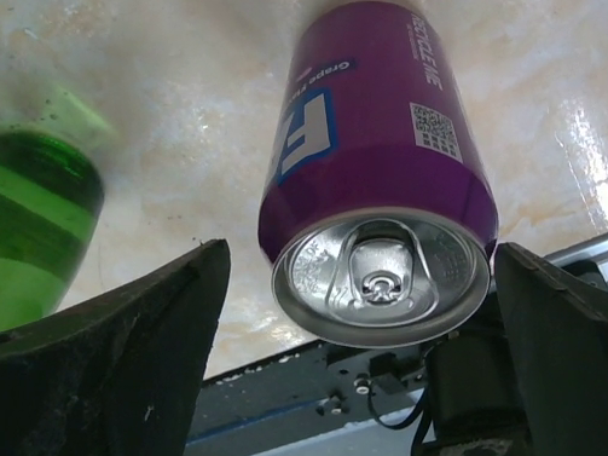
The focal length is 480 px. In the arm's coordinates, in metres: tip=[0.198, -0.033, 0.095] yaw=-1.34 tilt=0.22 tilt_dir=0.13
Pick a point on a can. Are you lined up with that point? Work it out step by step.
Can: at (378, 215)
Spot straight below the gripper: (362, 244)
Error right in the picture ≈ 0.003 m
Error up in the picture ≈ 0.036 m
Picture right, in the arm's axes = (cos(yaw), sin(yaw)) = (cos(-1.34), sin(-1.34)) = (0.229, -0.973)
Picture up, in the arm's axes = (-sin(yaw), cos(yaw)) = (0.973, 0.229)
Move = error right × picture right + error up × picture up = 0.003 × (0.229, -0.973) + 0.036 × (0.973, 0.229) = (0.036, 0.005) m
Target = tip + move = (0.198, -0.033) + (0.036, 0.005) = (0.234, -0.028) m
Distance to move = √(0.036² + 0.005²) = 0.036 m
Lined up (within 0.02 m)? 0.036 ≥ 0.02, so no
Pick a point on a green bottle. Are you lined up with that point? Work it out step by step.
Green bottle: at (45, 189)
Spot straight below the gripper: (362, 244)
Error right in the picture ≈ -0.136 m
Error up in the picture ≈ -0.022 m (measured parallel to the ground, though from here the point appears above the landing spot)
Picture right, in the arm's axes = (cos(yaw), sin(yaw)) = (cos(-1.34), sin(-1.34)) = (0.229, -0.973)
Picture up, in the arm's axes = (-sin(yaw), cos(yaw)) = (0.973, 0.229)
Move = error right × picture right + error up × picture up = -0.136 × (0.229, -0.973) + (-0.022) × (0.973, 0.229) = (-0.053, 0.127) m
Target = tip + move = (0.198, -0.033) + (-0.053, 0.127) = (0.145, 0.094) m
Distance to move = √((-0.053)² + 0.127²) = 0.138 m
Lined up (within 0.02 m)? 0.138 ≥ 0.02, so no
